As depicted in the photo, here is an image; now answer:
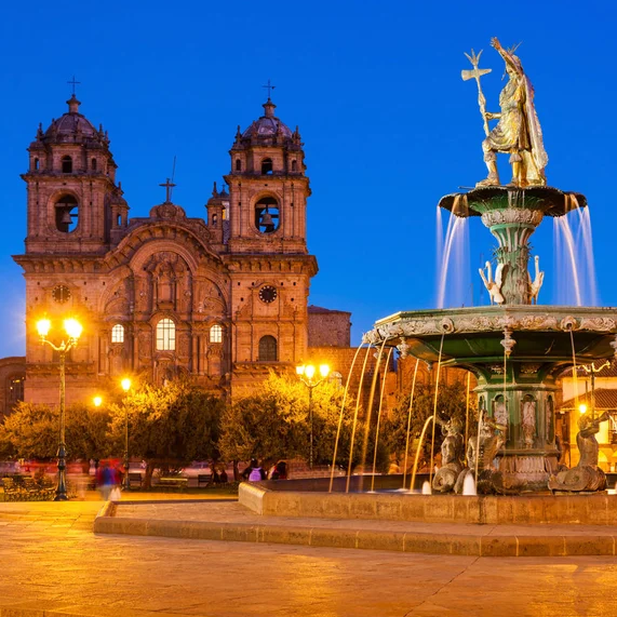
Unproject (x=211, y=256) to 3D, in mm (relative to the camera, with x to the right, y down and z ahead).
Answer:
(-5024, -2679, 60093)

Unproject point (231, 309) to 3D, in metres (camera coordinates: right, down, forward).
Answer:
(-3.95, 0.06, 59.87)

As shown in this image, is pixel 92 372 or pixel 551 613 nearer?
pixel 551 613

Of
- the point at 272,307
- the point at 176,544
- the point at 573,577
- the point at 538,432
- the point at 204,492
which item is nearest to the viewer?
the point at 573,577

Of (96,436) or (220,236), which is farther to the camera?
(220,236)

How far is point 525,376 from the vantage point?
1532 centimetres

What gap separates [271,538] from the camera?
37.2 feet

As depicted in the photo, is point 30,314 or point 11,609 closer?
point 11,609

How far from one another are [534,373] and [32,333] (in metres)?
47.6

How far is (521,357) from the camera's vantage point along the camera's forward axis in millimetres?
14956

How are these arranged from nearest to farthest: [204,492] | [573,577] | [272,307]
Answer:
1. [573,577]
2. [204,492]
3. [272,307]

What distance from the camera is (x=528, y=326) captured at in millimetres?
13917

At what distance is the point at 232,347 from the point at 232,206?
734 cm

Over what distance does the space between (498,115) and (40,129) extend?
1928 inches

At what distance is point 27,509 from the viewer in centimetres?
1827

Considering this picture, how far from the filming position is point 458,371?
2239 inches

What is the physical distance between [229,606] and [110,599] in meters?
0.91

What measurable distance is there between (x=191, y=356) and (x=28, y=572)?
1995 inches

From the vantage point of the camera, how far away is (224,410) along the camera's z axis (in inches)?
1761

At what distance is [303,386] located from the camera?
42.6 m

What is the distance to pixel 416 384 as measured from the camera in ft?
174

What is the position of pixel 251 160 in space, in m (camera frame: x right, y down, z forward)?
(-2.99, -7.72, 60.67)

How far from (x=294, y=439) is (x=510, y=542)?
101ft
